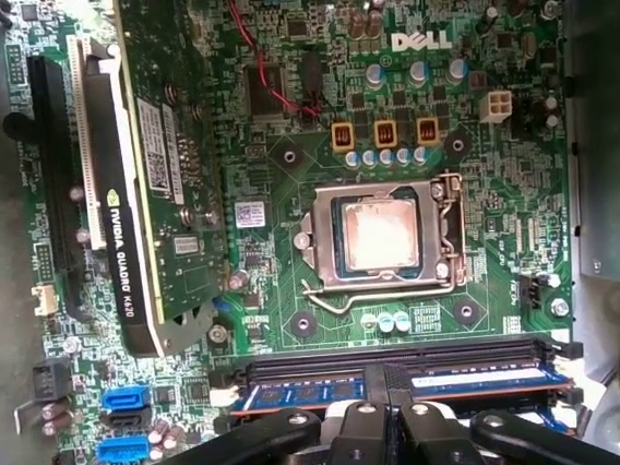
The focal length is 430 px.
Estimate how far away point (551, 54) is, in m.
0.188
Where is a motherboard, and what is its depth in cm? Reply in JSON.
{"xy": [343, 169], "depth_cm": 19.1}
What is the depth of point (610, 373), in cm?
20.7
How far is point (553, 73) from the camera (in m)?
0.190
